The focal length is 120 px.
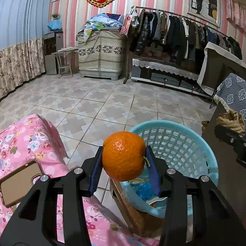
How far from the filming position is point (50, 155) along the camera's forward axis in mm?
231

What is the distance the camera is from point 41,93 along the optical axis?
1.465 metres

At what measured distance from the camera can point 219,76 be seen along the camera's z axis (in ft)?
4.078

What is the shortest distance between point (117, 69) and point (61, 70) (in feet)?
4.342

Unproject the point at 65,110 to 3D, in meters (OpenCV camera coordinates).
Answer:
(-0.631, -0.139, 1.170)

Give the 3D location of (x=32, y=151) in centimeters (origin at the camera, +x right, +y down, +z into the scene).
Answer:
(-22.7, 7.3, 22.3)

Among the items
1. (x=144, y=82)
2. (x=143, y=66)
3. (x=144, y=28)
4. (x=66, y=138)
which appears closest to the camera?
(x=66, y=138)

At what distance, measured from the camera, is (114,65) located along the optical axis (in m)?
1.751

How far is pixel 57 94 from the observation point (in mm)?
1448

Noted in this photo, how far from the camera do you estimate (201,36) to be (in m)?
1.067

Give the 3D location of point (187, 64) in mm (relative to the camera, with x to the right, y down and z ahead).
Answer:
(1052, -948, 1536)

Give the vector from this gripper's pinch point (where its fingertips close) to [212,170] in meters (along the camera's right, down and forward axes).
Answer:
(0.221, 0.089, 0.078)

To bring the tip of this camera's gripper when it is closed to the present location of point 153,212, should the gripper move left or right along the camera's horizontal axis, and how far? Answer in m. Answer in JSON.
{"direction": "right", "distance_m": 0.047}

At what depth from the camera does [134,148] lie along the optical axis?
0.098 m

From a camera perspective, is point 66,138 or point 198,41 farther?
point 198,41

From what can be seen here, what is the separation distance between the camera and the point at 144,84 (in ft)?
6.106

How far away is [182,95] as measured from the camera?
1.723m

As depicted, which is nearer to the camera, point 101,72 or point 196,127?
point 196,127

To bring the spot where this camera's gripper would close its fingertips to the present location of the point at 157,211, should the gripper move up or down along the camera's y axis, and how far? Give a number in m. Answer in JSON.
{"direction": "down", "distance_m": 0.110}

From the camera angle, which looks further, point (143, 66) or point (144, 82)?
point (144, 82)

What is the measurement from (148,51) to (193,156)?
6.920ft

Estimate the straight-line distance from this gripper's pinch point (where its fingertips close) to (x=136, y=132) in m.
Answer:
0.160

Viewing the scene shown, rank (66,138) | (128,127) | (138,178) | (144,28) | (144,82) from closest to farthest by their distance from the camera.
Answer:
1. (138,178)
2. (66,138)
3. (128,127)
4. (144,28)
5. (144,82)

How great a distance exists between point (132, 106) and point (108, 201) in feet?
3.283

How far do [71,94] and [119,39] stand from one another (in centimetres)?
109.0

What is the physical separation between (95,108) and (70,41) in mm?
1990

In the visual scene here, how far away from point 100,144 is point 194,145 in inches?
27.57
